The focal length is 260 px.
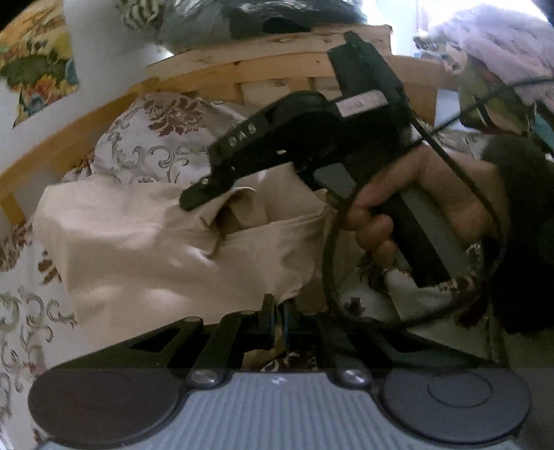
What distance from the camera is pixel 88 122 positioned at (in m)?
0.505

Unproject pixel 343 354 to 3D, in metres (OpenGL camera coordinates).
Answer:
(0.019, -0.034, -0.069)

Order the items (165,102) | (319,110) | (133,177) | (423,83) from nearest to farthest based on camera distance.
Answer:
1. (319,110)
2. (423,83)
3. (133,177)
4. (165,102)

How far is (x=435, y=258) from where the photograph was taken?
0.135 metres

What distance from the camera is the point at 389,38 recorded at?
0.360m

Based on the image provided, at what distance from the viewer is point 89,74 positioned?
0.486 metres

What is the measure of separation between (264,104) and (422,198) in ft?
1.753

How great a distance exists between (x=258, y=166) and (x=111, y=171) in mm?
461

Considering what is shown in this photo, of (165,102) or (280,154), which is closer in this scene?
(280,154)

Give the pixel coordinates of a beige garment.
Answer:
(145, 249)

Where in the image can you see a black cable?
(329, 270)

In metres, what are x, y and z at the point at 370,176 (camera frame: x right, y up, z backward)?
(0.056, 0.039, -0.148)

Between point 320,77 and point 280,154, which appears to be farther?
point 320,77

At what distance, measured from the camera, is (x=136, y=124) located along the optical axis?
0.501 metres

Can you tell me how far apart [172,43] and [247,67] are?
0.231m

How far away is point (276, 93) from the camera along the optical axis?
532 mm

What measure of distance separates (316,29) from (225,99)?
0.945 feet

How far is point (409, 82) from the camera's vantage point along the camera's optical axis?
1.232ft

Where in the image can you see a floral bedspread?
(28, 312)

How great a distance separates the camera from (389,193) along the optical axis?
0.483ft
